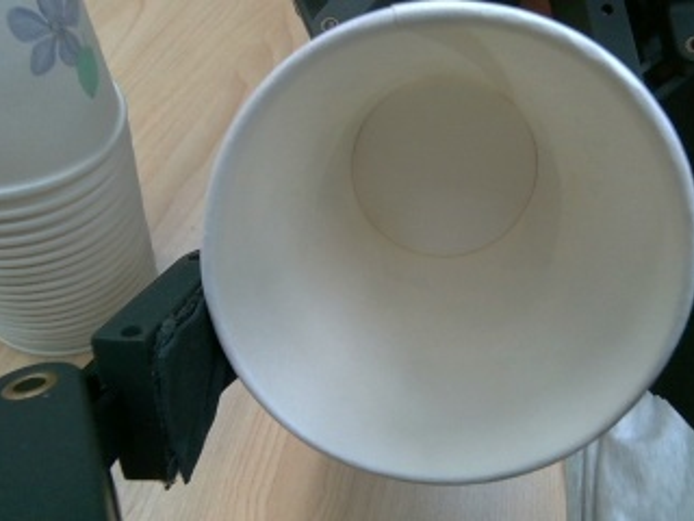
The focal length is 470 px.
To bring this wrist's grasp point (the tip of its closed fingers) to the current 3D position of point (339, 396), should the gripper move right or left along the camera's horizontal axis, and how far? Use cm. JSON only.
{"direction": "left", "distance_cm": 2.0}

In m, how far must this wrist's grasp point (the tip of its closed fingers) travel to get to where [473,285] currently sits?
0.013

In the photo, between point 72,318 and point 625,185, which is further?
point 72,318

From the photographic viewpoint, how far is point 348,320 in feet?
0.330

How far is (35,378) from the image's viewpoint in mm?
67

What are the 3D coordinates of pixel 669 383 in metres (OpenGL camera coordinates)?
(0.059, -0.023, -0.082)

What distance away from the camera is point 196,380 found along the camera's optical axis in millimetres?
79

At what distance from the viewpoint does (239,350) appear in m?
0.079

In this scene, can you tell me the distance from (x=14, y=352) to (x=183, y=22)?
278 millimetres

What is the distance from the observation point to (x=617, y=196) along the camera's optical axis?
0.250 ft

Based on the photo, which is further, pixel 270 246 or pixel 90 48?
pixel 90 48

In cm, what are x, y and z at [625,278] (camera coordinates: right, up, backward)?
(4.7, -0.3, -7.6)

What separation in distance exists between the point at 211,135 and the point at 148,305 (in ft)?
0.843

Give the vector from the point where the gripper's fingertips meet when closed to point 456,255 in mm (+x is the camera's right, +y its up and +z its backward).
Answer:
(12, 9, -17)

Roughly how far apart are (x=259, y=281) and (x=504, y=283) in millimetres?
57

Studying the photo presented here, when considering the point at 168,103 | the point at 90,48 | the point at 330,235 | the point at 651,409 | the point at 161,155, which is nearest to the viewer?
the point at 330,235

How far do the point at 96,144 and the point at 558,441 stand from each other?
0.496 ft

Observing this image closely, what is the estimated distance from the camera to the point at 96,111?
5.83 inches

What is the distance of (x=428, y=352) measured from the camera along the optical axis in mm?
98

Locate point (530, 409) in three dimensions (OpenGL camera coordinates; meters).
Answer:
(0.033, -0.026, -0.081)

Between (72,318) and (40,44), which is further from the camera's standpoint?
(72,318)

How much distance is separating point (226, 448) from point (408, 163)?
15.3 centimetres

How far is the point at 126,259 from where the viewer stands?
0.196m

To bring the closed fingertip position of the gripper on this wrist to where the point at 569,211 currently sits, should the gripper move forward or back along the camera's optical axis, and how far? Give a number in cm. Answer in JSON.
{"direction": "back", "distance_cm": 1.9}

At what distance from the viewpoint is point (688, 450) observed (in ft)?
0.656

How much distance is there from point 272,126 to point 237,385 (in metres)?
0.172

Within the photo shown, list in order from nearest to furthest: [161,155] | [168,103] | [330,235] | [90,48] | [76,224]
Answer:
[330,235], [90,48], [76,224], [161,155], [168,103]
